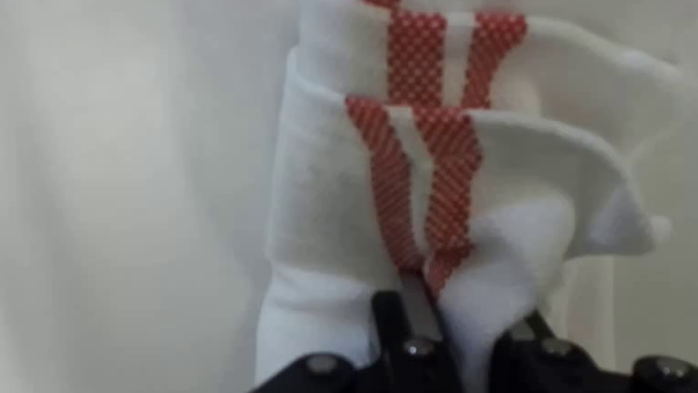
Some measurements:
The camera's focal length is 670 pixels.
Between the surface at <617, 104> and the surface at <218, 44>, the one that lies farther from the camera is the surface at <218, 44>.
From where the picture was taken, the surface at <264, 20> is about 18.2 centimeters away.
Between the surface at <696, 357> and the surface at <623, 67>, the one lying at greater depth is the surface at <696, 357>.
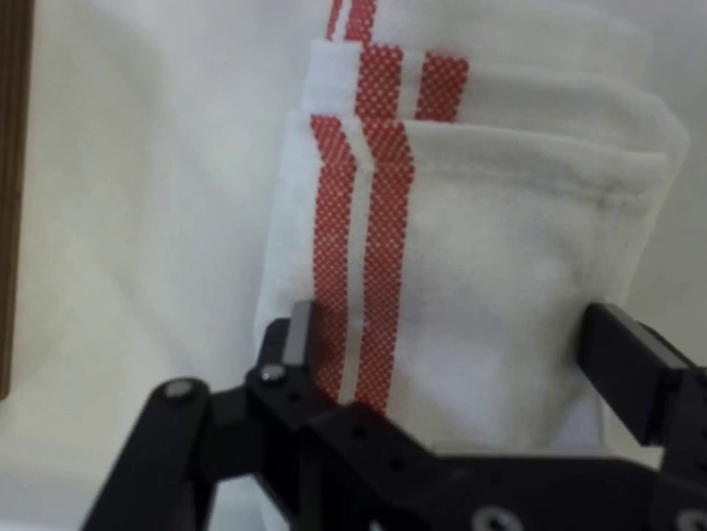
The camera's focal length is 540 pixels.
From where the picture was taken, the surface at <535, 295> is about 14.7 centimeters away.
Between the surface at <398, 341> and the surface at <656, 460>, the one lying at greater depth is the surface at <656, 460>.
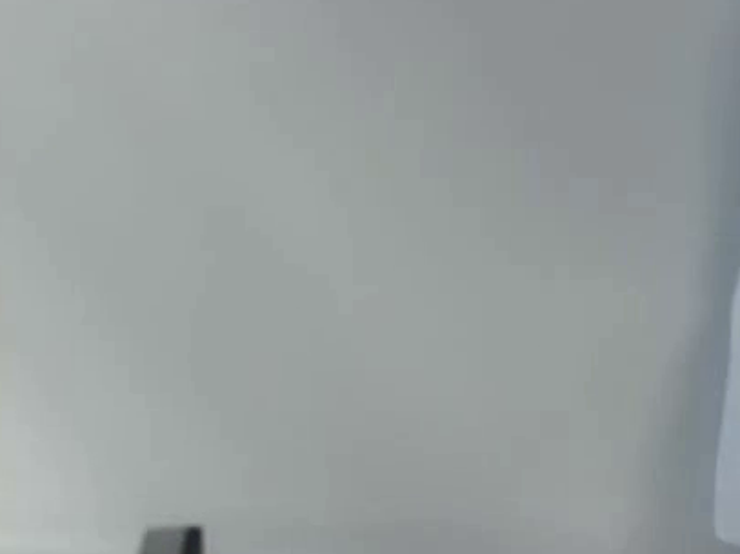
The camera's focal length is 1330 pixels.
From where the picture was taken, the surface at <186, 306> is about 29.9 centimeters away.
